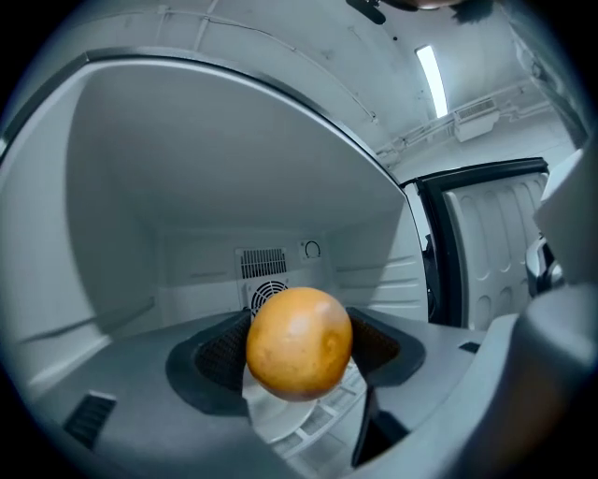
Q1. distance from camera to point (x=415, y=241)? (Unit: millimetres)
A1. About 211 millimeters.

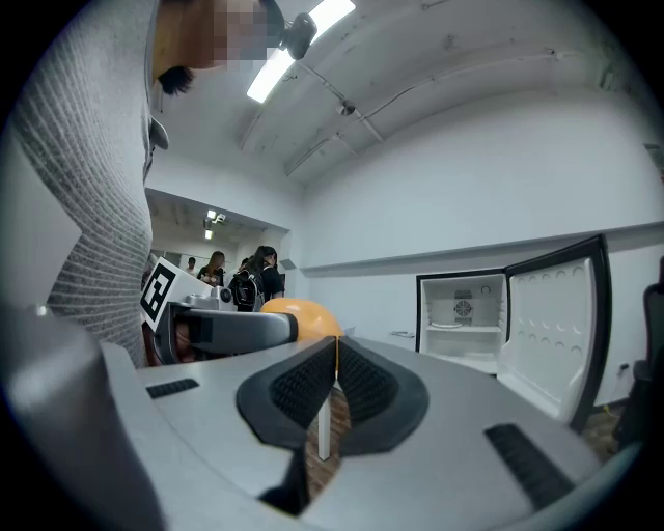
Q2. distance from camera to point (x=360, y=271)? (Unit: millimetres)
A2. About 1896 millimeters.

